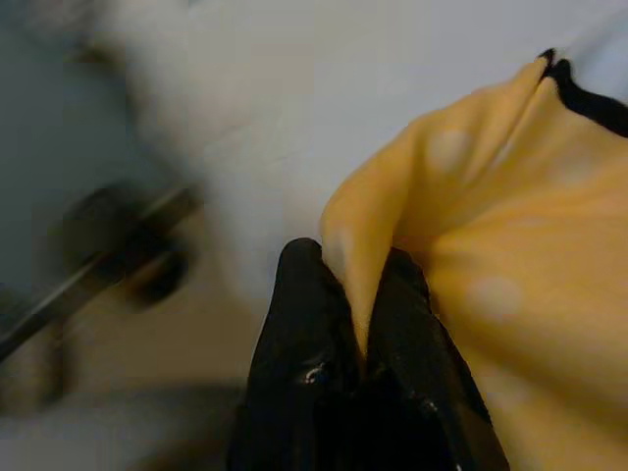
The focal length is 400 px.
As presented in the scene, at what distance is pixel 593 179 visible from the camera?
93 mm

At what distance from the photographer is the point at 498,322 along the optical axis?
0.080m

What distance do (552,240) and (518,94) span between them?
0.044 m

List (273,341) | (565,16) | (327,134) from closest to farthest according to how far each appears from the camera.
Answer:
(273,341) → (565,16) → (327,134)

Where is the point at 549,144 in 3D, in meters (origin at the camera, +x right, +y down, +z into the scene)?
(0.056, -0.021, 0.096)

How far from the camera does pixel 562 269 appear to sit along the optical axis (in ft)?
0.269

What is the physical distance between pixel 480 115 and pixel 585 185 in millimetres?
29

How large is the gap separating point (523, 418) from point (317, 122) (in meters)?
0.164

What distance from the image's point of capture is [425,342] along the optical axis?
0.198 ft

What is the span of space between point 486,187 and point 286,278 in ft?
0.177

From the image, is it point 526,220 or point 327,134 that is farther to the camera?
point 327,134

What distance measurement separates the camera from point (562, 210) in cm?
9.1

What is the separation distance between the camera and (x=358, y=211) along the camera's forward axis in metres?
0.074

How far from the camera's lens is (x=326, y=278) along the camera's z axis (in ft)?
0.226

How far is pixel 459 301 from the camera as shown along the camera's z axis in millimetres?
86

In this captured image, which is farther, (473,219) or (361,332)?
(473,219)

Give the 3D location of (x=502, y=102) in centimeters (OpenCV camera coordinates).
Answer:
(4.9, -3.4, 10.5)

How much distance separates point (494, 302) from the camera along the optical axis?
0.268ft

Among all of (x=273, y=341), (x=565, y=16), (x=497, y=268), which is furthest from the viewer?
(x=565, y=16)

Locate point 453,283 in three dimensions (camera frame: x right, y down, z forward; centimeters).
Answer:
(3.1, 1.1, 8.8)

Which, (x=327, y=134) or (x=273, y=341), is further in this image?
(x=327, y=134)

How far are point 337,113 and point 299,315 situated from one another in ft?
0.513
